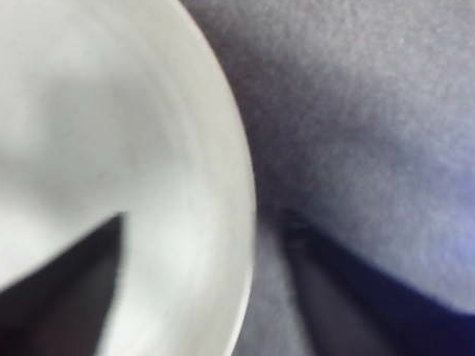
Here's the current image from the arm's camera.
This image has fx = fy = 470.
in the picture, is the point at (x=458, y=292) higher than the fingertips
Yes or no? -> no
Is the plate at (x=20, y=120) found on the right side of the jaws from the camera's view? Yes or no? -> no
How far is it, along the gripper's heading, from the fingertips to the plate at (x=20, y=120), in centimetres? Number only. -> 3.4
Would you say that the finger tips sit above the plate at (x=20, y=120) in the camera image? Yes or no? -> no
